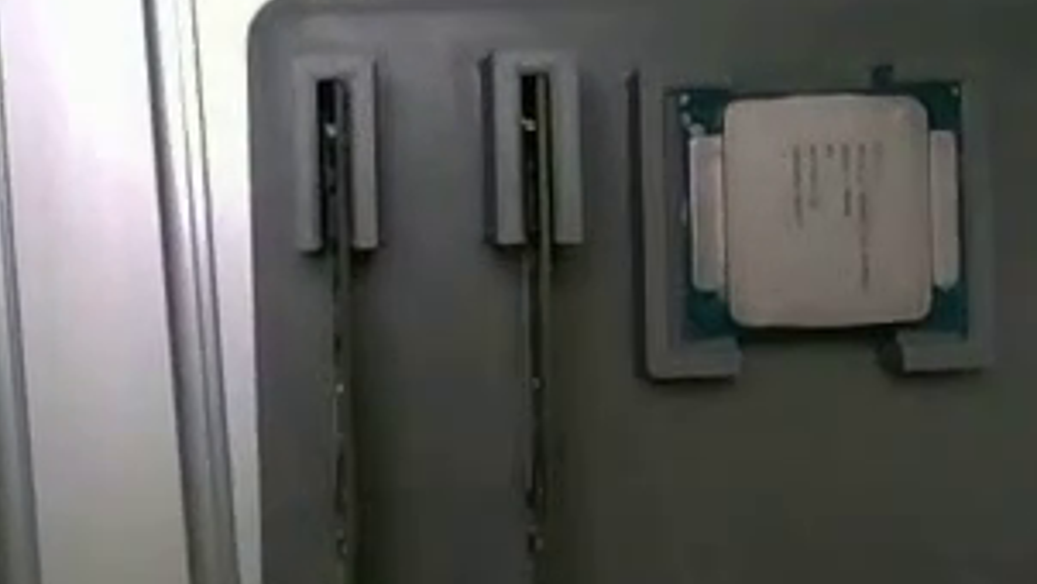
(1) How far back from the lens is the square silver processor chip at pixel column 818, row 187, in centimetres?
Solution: 24.5
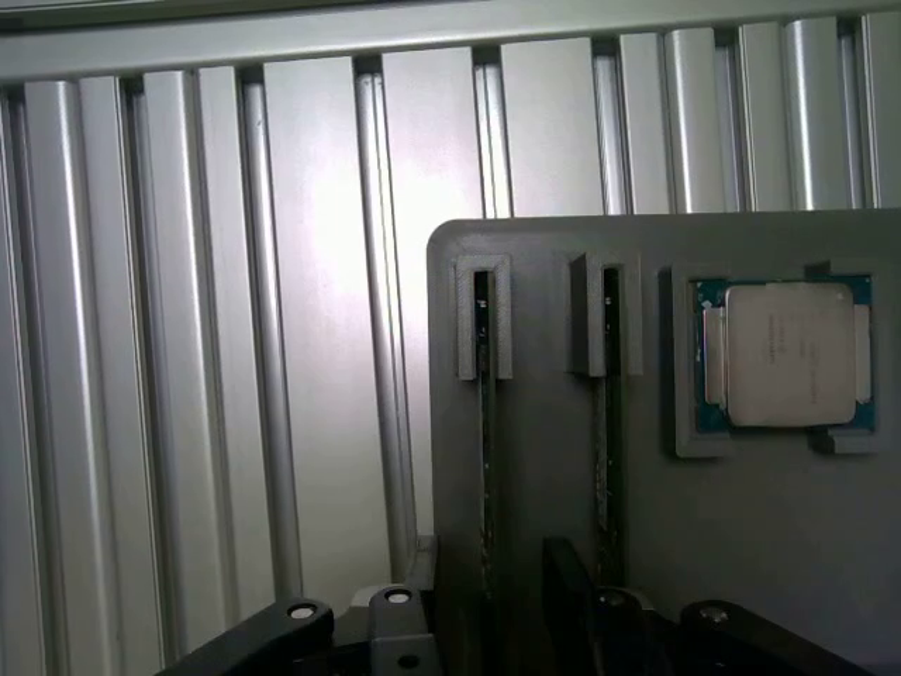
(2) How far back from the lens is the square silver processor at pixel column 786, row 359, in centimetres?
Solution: 16.0
